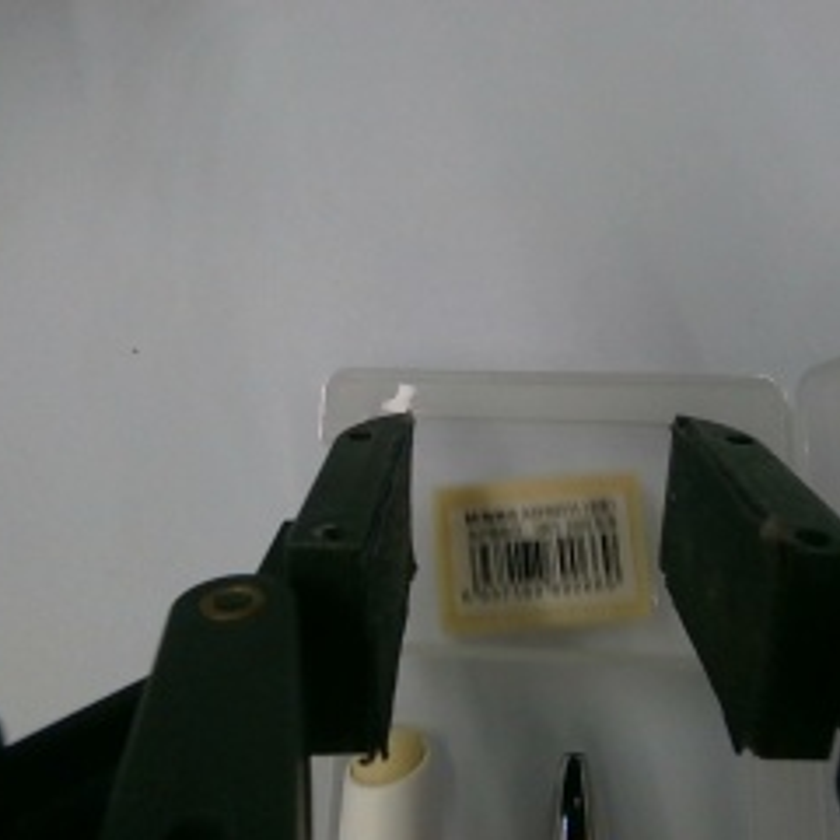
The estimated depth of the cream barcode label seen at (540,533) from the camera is 0.117 m.
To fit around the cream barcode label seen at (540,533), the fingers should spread 0.030 m.
